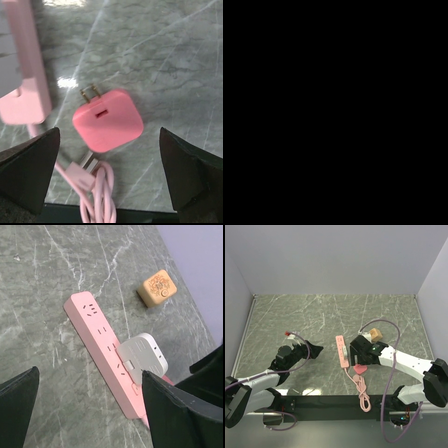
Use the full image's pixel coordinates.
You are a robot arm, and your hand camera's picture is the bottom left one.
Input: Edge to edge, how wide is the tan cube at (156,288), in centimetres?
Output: about 6.9 cm
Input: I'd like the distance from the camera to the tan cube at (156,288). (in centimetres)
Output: about 40.7 cm
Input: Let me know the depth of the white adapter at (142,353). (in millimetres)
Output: about 268 mm
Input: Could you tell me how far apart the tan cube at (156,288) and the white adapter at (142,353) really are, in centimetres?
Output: about 19.9 cm
